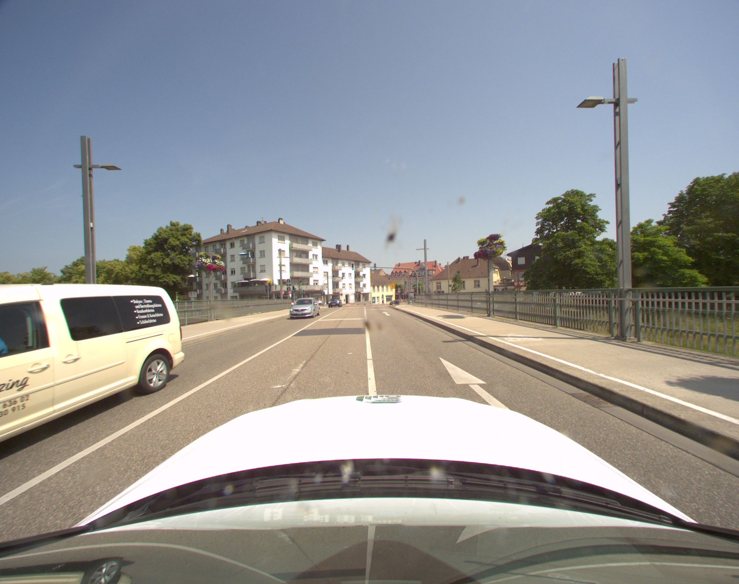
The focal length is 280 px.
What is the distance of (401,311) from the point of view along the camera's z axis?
24488mm

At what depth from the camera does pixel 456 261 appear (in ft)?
245

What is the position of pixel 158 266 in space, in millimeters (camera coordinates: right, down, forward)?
(-41656, -4548, 53272)

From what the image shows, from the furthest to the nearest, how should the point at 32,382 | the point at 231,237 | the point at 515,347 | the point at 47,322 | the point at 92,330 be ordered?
the point at 231,237
the point at 515,347
the point at 47,322
the point at 92,330
the point at 32,382

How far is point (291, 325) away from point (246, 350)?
6556mm

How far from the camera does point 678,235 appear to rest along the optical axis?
120 feet

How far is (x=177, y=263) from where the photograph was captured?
54233 mm

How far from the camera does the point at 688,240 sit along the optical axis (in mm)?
31398

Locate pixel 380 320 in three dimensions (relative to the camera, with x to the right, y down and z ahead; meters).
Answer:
(0.31, 1.71, 16.03)

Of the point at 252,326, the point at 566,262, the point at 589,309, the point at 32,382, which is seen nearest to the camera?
the point at 32,382

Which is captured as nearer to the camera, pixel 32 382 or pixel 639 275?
pixel 32 382

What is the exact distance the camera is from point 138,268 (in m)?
57.8

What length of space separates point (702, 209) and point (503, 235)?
3794 centimetres

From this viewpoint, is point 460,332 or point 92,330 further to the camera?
point 460,332

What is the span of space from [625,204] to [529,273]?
29.8m

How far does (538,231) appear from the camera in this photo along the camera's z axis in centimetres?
3361

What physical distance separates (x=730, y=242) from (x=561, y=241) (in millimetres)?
20990

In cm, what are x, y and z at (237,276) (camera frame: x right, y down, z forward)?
(-2859, -295, 5780)

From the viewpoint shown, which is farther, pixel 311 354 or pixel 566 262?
pixel 566 262

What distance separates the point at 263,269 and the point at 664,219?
61891mm

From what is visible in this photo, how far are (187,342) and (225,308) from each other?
48.3 ft

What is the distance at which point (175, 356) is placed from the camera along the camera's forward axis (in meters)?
5.17

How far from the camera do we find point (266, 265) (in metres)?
53.5
